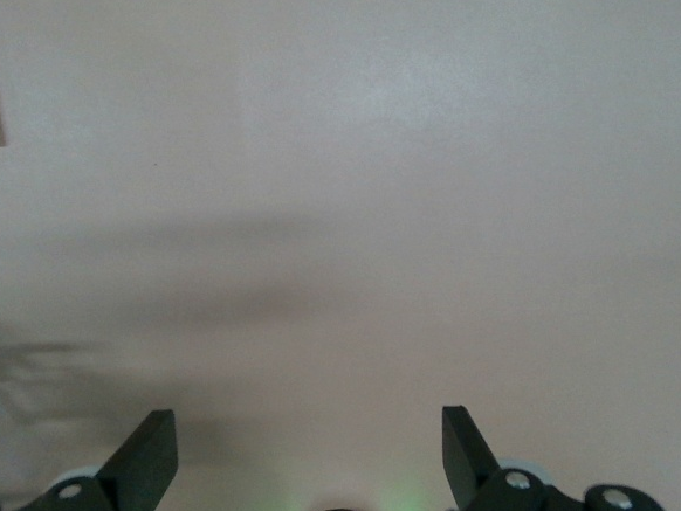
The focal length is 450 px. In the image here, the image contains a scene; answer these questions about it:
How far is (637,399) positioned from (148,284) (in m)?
0.70

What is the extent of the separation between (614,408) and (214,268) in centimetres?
59.6

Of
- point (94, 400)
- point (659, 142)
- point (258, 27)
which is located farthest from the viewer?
point (94, 400)

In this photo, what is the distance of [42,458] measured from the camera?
2.110ft

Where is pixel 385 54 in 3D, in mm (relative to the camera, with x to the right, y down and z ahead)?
(53, -238, 529)

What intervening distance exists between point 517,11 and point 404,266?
1.092 feet

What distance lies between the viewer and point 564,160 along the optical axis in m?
0.56

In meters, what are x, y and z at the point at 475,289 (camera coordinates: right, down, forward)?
(0.179, 0.045, 0.601)

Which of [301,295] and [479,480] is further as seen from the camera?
[301,295]

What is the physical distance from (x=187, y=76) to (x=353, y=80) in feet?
0.65

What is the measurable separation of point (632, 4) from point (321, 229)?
1.496 ft

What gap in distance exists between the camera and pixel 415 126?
55.0 cm

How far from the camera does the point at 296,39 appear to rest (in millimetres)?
523

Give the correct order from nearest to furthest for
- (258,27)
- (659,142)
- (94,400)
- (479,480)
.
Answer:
(479,480)
(258,27)
(659,142)
(94,400)

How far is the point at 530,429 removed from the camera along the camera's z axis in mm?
653

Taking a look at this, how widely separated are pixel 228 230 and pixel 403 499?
0.47 m

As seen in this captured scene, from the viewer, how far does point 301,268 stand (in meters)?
0.59

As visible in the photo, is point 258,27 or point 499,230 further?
point 499,230

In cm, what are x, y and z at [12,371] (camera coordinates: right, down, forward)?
(-44.4, 15.7, 61.1)

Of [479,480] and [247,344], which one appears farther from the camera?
[247,344]

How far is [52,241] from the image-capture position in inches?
22.47

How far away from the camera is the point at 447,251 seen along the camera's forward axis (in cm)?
58.8

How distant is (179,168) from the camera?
0.55 metres
